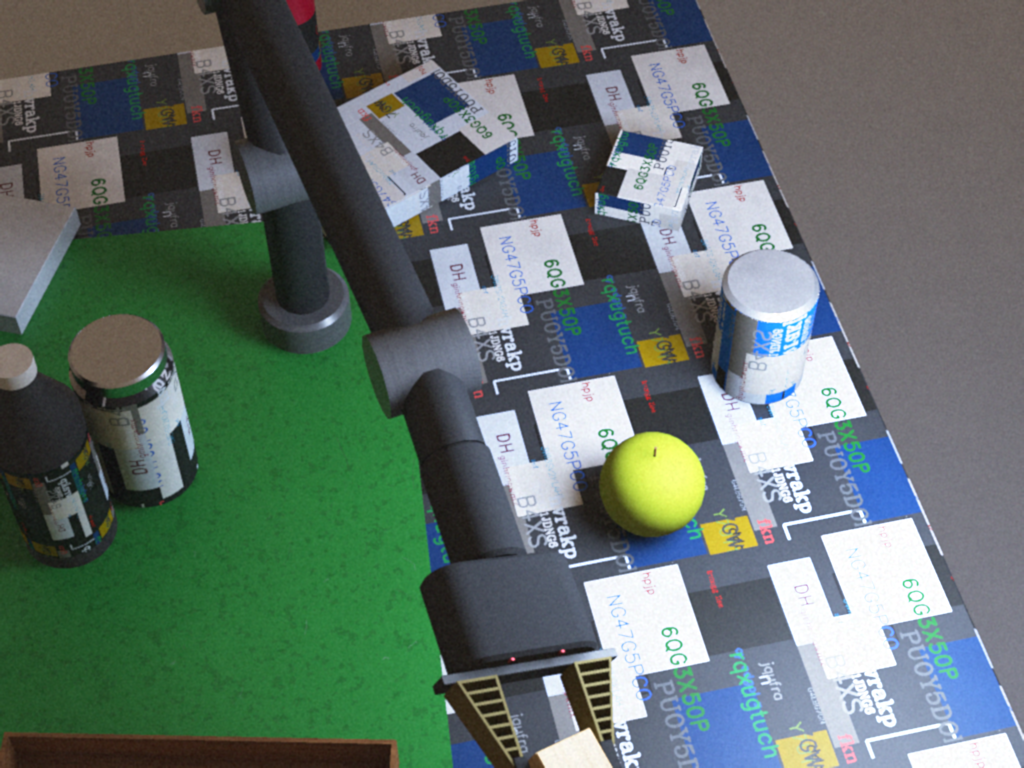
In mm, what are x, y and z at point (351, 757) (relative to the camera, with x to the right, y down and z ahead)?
(-110, 255, 1215)

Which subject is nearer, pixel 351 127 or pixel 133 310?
pixel 133 310

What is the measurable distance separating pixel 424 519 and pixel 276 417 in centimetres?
15.5

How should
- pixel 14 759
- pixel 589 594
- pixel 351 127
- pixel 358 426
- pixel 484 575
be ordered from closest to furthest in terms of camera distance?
pixel 484 575 < pixel 14 759 < pixel 589 594 < pixel 358 426 < pixel 351 127

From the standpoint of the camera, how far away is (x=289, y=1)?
159.1cm

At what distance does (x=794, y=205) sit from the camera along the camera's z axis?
8.713 feet

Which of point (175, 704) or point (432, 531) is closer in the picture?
point (175, 704)

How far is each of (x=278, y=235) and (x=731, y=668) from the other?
1.544ft

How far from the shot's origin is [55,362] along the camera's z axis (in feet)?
4.752

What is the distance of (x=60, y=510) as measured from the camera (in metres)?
1.269

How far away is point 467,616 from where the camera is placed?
102.6cm

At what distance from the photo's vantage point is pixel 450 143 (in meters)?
1.565

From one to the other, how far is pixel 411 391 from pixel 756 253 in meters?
0.379

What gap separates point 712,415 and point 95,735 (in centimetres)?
53.3

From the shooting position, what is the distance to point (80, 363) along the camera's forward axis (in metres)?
1.253

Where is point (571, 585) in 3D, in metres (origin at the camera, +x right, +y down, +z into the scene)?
(0.036, 0.121, 1.068)

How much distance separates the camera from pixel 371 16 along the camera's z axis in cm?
292.8
